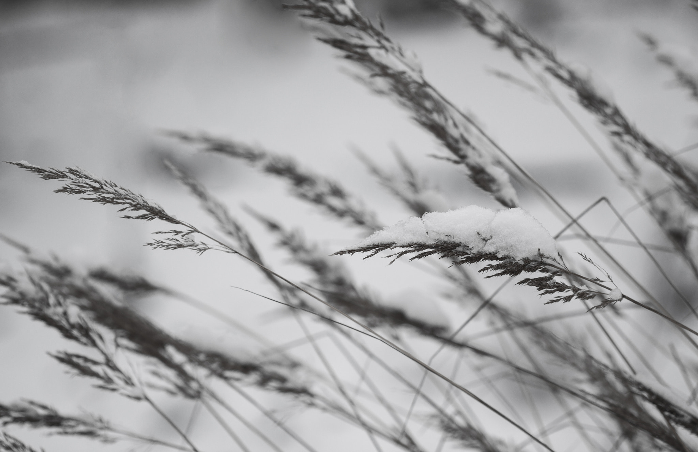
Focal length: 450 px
<question>What is the distance between the camera and the dark grass spikelet @ (496, 266) in inches?</question>
<answer>Close to 7.8 inches.</answer>
<question>How far does the clump of snow @ (472, 232) lie from the point of view of this shot in inches?</question>
<answer>The clump of snow @ (472, 232) sits about 7.9 inches away.</answer>
<question>How far would I have to move to get from the point at (516, 259) to the clump of snow @ (472, 232) in a straight line in inches?</question>
<answer>~0.9 inches</answer>
<question>What's the camera depth reading for the point at (516, 259) in inches?</question>
<answer>7.6 inches, roughly.</answer>
